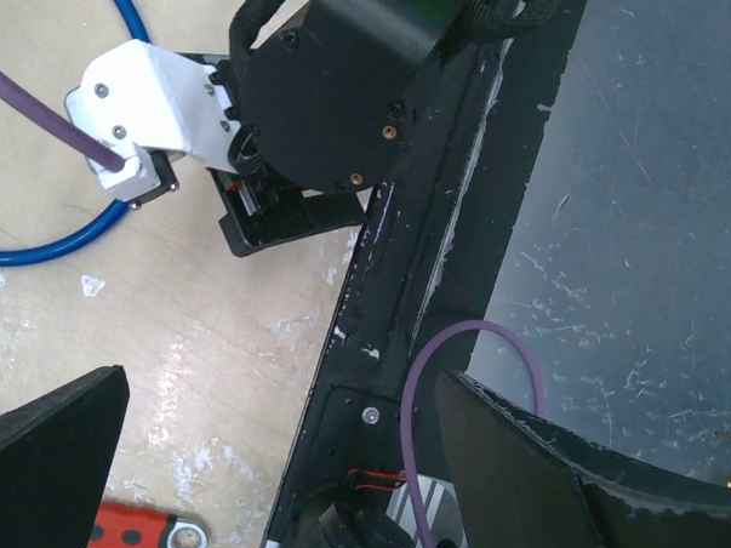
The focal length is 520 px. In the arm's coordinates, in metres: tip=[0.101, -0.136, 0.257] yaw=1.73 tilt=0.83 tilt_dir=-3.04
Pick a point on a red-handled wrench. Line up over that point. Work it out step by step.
Red-handled wrench: pixel (137, 532)
Where the gripper would land: (272, 322)
Gap right in the image ≈ -0.098 m
Gap up in the image ≈ -0.153 m
Image right, in the arm's axes = (cos(yaw), sin(yaw)) = (cos(1.73), sin(1.73)) = (-0.159, 0.987)
Image up, in the arm's axes = (-sin(yaw), cos(yaw)) = (-0.987, -0.159)
Move = gap right × image right + gap up × image up = -0.098 × (-0.159, 0.987) + (-0.153) × (-0.987, -0.159) = (0.167, -0.072) m
Target = tip + move = (0.101, -0.136) + (0.167, -0.072) = (0.268, -0.208) m
Distance to move = √(0.167² + (-0.072)²) = 0.182 m
Lined up before moving (within 0.02 m)? 0.182 ≥ 0.02, so no
